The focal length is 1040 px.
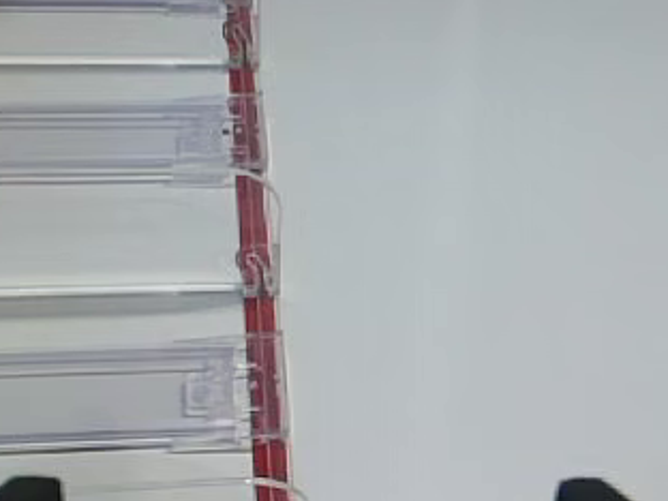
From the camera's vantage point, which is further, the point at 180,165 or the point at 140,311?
the point at 180,165

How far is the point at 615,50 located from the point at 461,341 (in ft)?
0.591

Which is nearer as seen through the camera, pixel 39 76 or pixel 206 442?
pixel 206 442

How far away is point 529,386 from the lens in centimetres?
34.6

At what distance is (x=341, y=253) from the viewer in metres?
0.376

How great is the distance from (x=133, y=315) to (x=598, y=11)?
26.3 cm

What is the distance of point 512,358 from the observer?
1.155ft

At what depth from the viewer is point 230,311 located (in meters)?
0.354

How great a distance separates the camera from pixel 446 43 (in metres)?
0.458

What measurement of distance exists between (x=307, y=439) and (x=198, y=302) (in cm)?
6.4

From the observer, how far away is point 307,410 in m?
0.331

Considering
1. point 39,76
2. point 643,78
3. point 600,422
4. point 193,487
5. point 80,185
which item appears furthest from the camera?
point 643,78

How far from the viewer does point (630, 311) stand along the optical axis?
37.1cm

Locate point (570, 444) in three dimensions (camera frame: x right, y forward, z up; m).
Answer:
(0.076, 0.332, -0.062)

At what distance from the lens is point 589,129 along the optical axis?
43.1cm

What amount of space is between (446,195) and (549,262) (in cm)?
4.7

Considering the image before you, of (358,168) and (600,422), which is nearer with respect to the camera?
(600,422)

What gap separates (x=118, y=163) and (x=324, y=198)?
7.8cm

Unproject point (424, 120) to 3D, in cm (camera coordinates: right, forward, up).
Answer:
(3.7, 42.6, 5.2)

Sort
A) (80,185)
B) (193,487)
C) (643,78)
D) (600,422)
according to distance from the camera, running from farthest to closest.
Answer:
1. (643,78)
2. (80,185)
3. (600,422)
4. (193,487)

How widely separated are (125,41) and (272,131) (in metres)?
0.079

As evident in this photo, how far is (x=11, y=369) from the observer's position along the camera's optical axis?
33.1 centimetres

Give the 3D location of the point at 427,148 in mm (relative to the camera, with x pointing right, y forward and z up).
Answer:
(37, 415, 40)
